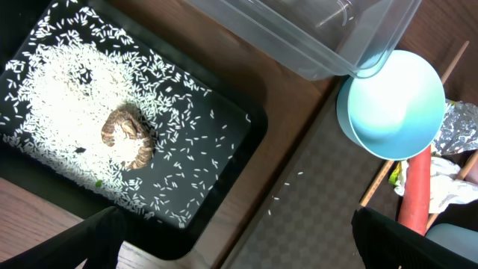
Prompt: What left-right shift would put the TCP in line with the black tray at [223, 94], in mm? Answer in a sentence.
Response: The lateral shift required before the jaws line up with the black tray at [223, 94] is 19 mm left.

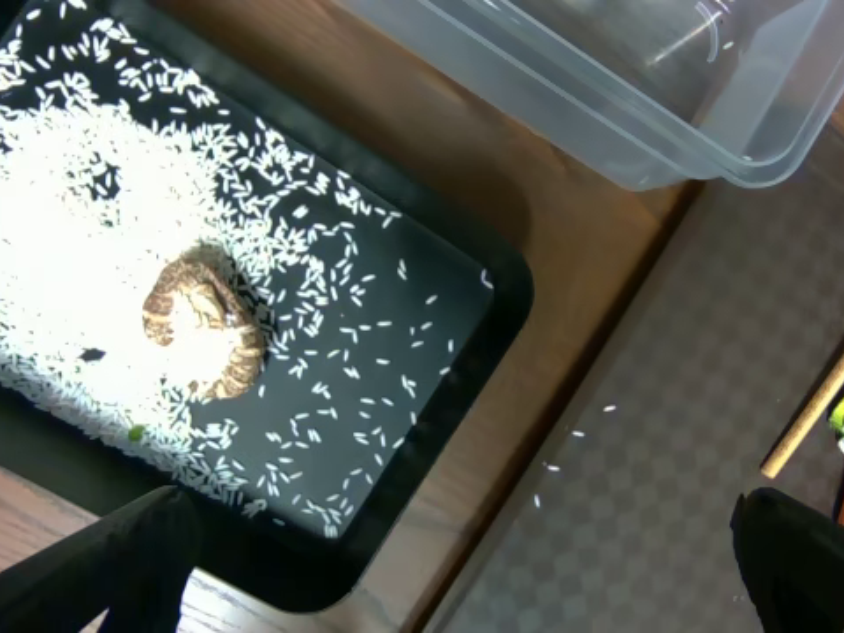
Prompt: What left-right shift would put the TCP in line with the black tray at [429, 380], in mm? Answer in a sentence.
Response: The lateral shift required before the jaws line up with the black tray at [429, 380] is 20 mm left.

